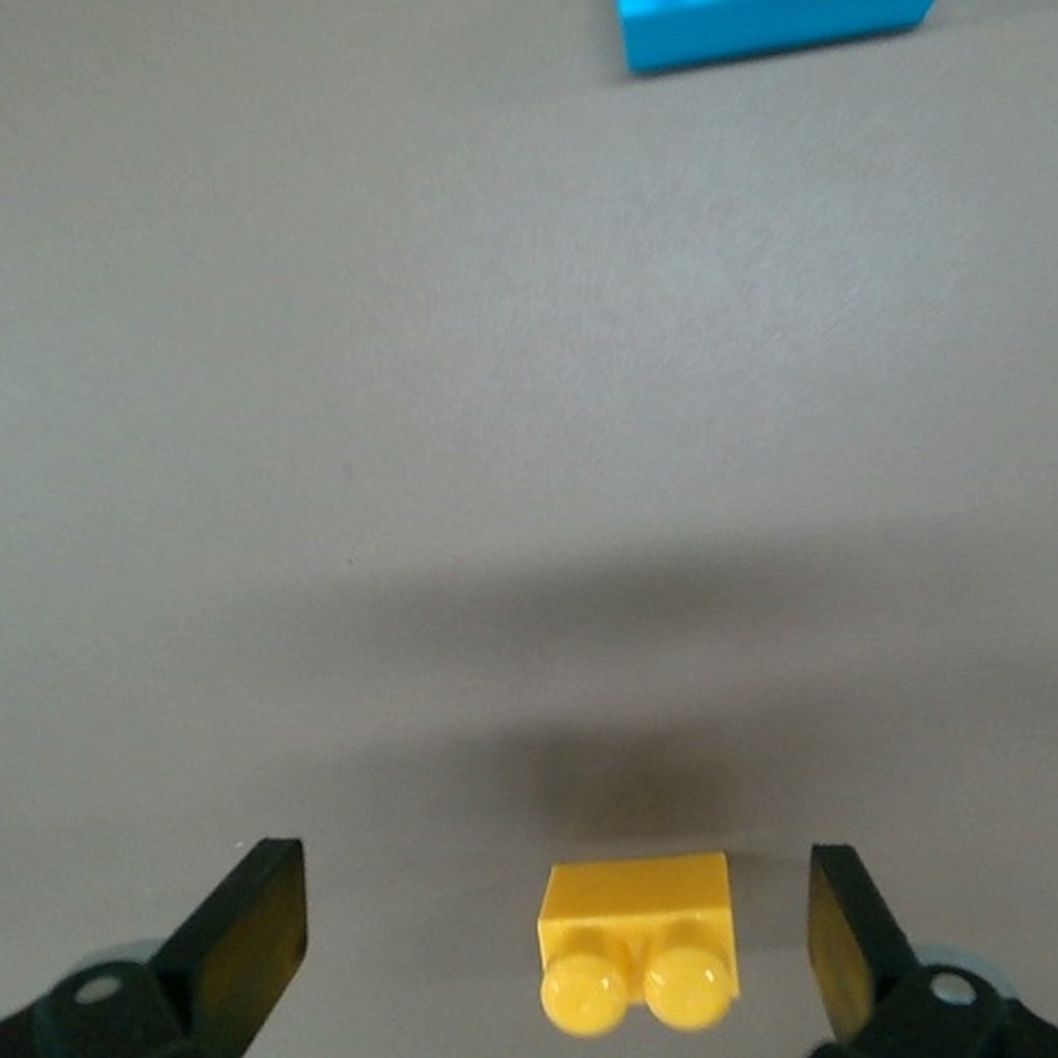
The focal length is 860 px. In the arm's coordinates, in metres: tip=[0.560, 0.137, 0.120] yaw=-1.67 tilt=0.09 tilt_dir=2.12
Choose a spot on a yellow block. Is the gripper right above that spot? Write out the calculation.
Yellow block: at (635, 931)
Going straight down, the gripper lands at: (612, 665)
Gap right in the image ≈ 0.009 m
Gap up in the image ≈ -0.076 m
Image right, in the arm's axes = (cos(yaw), sin(yaw)) = (cos(-1.67), sin(-1.67)) = (-0.099, -0.995)
Image up, in the arm's axes = (-sin(yaw), cos(yaw)) = (0.995, -0.099)
Move = gap right · image right + gap up · image up = 0.009 · (-0.099, -0.995) + (-0.076) · (0.995, -0.099) = (-0.077, -0.001) m
New position = tip + move = (0.560, 0.137) + (-0.077, -0.001) = (0.483, 0.136) m
Distance to move = √((-0.077)² + (-0.001)²) = 0.077 m
Lined up (within 0.02 m)? 0.077 ≥ 0.02, so no
